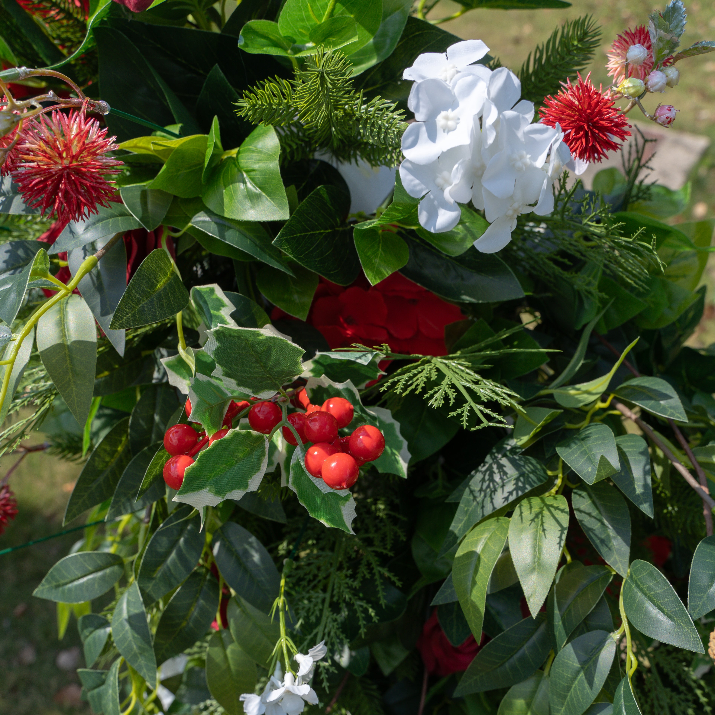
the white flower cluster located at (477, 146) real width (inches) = 4
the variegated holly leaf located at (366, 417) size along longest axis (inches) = 3
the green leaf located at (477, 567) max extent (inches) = 3
